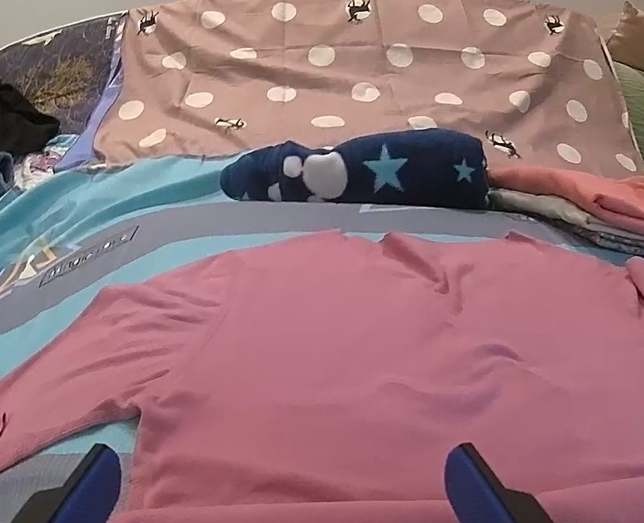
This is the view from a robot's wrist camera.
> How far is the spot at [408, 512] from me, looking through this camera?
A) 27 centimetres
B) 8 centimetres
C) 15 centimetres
C
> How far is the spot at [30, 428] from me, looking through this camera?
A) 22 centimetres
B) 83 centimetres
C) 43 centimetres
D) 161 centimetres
A
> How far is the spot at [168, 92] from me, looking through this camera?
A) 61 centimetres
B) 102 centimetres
B
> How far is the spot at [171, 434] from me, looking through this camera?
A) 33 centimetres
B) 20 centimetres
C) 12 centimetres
B
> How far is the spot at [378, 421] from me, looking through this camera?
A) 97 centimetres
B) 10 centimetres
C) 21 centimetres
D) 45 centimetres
C
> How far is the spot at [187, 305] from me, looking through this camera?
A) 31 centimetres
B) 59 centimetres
A
